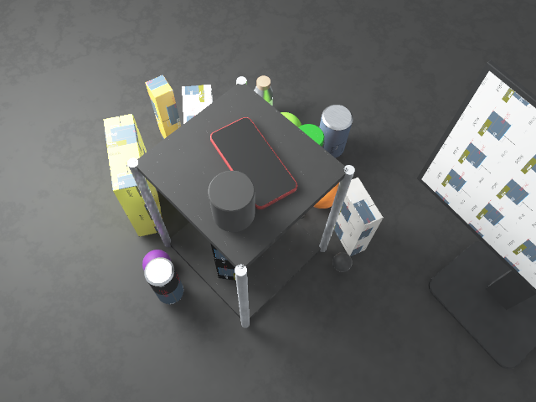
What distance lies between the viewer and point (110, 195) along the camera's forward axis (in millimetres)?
1089

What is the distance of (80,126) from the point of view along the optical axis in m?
1.166

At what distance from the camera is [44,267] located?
1.014m

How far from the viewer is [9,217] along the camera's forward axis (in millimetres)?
1061

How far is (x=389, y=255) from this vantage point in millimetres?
1041

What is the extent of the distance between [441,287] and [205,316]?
1.565 feet

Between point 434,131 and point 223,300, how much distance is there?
25.05 inches

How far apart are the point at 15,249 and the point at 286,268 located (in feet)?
1.847

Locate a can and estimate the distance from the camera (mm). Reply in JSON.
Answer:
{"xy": [336, 128], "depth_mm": 1035}

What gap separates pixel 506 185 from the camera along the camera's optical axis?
2.531 ft

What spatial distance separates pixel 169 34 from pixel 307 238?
2.187 ft

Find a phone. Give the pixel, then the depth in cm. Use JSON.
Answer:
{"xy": [254, 161], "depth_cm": 73.9}

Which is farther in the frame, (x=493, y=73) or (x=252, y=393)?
(x=252, y=393)

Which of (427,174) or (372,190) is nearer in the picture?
(427,174)

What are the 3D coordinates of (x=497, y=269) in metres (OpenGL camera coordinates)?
(0.473, -0.140, -1.023)

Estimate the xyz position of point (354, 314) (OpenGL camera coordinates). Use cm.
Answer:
(17.2, -22.5, -98.6)

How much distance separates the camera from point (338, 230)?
103.7cm

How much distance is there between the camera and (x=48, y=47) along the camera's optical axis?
4.167 feet
